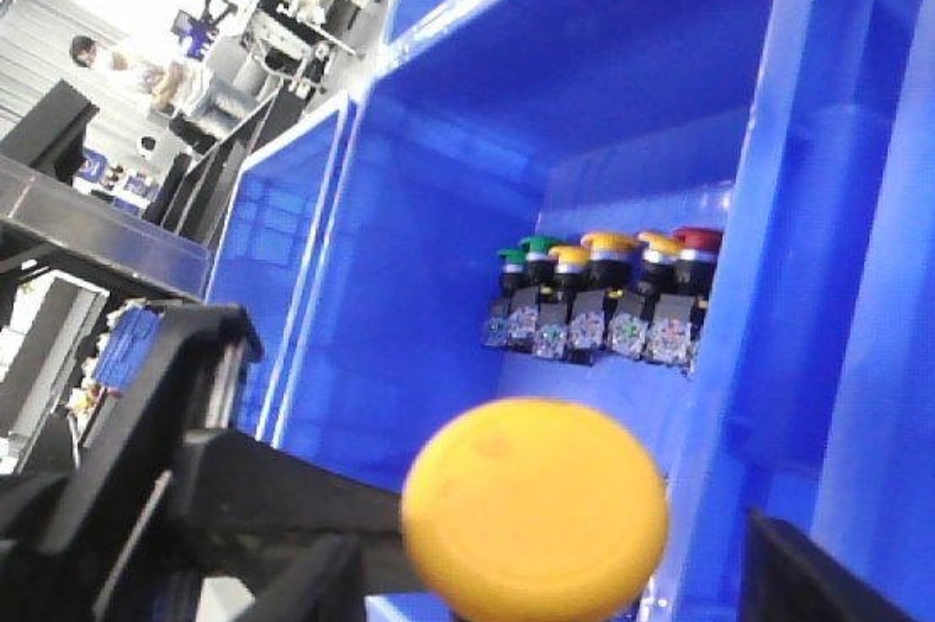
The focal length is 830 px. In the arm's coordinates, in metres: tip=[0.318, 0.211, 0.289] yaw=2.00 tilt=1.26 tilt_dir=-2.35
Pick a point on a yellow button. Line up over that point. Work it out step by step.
Yellow button: pixel (534, 506)
Going straight down, the gripper lands at: (556, 589)
Gap right in the image ≈ 0.014 m, ignoring height (the point only appears left of the landing spot because of the viewpoint)
Gap up in the image ≈ 0.000 m
Image right, in the arm's axes = (cos(yaw), sin(yaw)) = (cos(2.00), sin(2.00)) = (-0.416, 0.909)
Image up, in the arm's axes = (-sin(yaw), cos(yaw)) = (-0.909, -0.416)
Move = gap right · image right + gap up · image up = 0.014 · (-0.416, 0.909) + 0.000 · (-0.909, -0.416) = (-0.006, 0.013) m
New position = tip + move = (0.318, 0.211) + (-0.006, 0.013) = (0.312, 0.224) m
Distance to move = √((-0.006)² + 0.013²) = 0.014 m
Lined up to begin with (within 0.02 m)? 0.014 < 0.02, so yes
